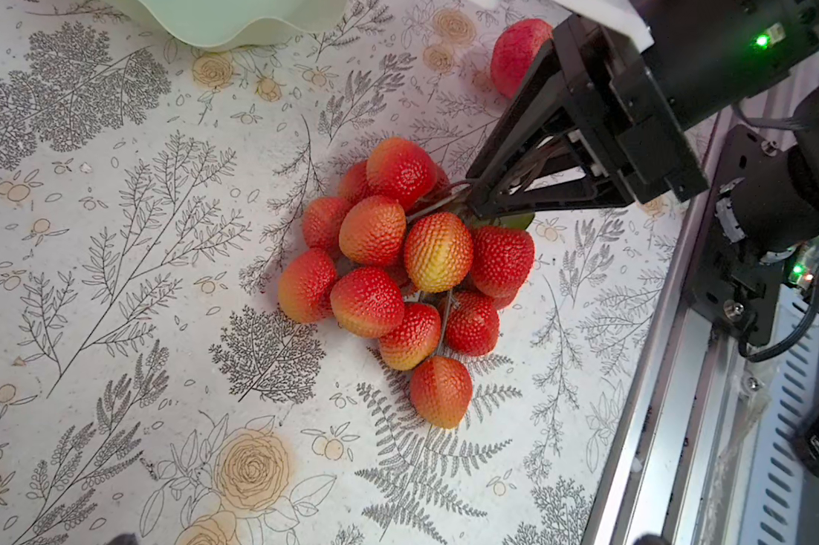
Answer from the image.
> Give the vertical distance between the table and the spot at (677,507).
roughly 0.0 in
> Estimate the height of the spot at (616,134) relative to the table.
roughly 6.2 in
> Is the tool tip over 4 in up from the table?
yes
